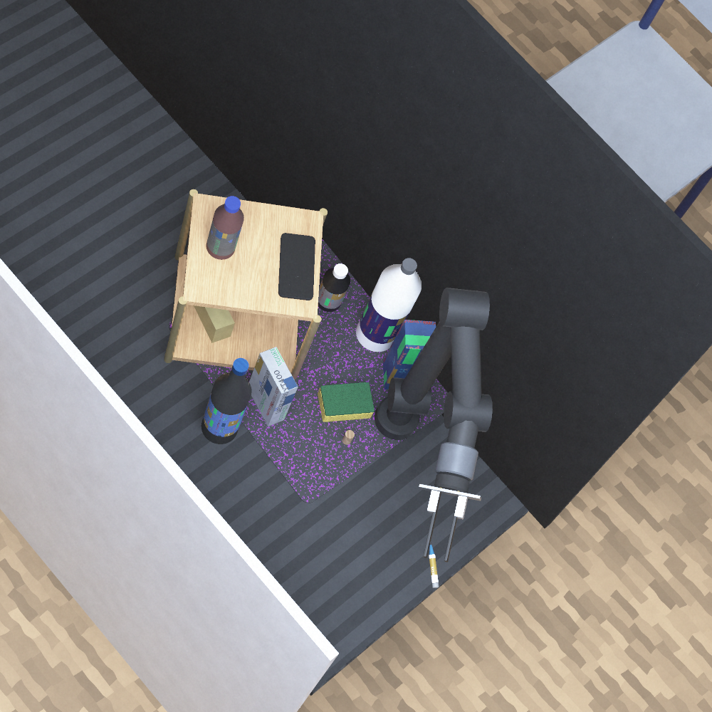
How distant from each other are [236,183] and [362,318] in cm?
106.8

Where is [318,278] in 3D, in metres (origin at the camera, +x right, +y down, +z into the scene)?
(-0.074, -0.154, 3.333)

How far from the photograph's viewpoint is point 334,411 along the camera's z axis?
136.64 inches

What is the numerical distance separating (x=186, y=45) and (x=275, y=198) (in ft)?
1.473

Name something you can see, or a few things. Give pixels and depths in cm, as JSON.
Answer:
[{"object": "phone", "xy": [296, 266], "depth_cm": 332.5}, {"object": "marker", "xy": [433, 567], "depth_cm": 306.5}]

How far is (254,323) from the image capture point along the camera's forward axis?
354.6cm

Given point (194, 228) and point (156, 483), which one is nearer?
point (156, 483)

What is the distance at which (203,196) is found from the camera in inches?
132.31

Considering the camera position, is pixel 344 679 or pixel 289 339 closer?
pixel 289 339

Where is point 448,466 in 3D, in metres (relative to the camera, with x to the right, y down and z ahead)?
(0.171, 0.204, 3.082)

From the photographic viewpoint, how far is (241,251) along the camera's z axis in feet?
10.903

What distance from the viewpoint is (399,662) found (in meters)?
4.029

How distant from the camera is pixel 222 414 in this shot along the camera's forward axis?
330.0 centimetres

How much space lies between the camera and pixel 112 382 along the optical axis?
343.8cm

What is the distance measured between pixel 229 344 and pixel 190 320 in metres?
0.097

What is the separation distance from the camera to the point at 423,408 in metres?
3.399

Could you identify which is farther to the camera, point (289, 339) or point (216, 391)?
point (289, 339)

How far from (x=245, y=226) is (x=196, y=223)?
0.318 ft
